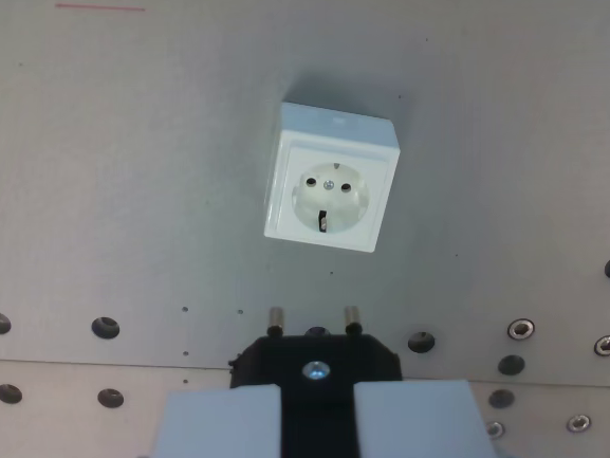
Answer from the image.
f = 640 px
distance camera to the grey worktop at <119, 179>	14in
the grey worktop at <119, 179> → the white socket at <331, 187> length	5in
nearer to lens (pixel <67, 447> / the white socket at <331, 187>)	the white socket at <331, 187>
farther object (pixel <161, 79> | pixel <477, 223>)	pixel <477, 223>
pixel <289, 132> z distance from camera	12in
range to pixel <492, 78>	14in
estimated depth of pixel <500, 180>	15in
